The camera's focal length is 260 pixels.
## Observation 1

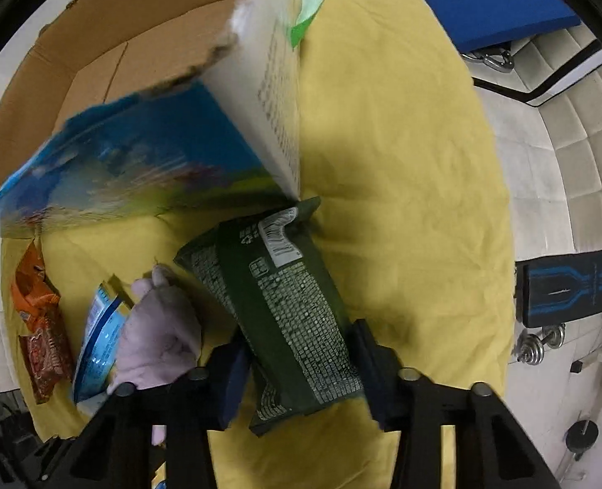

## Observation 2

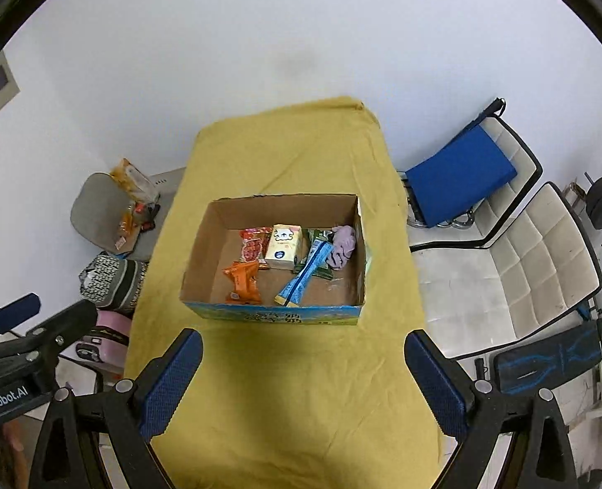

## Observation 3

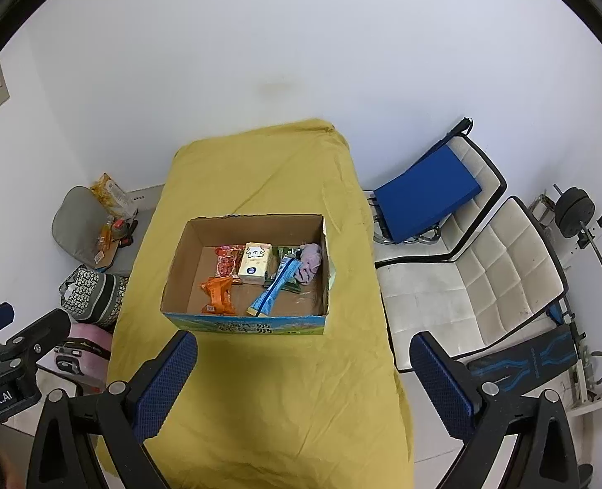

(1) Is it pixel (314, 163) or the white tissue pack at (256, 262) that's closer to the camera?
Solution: white tissue pack at (256, 262)
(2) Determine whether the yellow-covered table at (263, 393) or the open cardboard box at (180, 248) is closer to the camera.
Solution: yellow-covered table
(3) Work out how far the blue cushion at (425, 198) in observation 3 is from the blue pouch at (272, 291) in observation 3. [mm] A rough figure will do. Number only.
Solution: 787
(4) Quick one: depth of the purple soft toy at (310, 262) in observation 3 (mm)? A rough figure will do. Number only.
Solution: 577
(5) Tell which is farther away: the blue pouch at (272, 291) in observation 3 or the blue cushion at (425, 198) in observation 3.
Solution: blue cushion
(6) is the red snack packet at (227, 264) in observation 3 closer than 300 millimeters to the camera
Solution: Nope
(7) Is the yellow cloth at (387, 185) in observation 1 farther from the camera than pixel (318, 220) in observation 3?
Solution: Nope
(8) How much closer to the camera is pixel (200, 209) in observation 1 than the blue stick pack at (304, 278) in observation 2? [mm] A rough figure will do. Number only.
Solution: 313
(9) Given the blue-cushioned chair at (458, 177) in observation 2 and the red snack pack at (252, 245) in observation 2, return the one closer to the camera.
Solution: red snack pack
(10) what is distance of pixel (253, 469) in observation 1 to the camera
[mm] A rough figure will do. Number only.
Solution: 125
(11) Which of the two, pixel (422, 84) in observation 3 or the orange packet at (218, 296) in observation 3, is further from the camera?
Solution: pixel (422, 84) in observation 3
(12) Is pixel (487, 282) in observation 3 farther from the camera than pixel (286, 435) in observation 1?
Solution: Yep
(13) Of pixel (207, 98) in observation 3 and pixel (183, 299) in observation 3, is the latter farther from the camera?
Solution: Nope
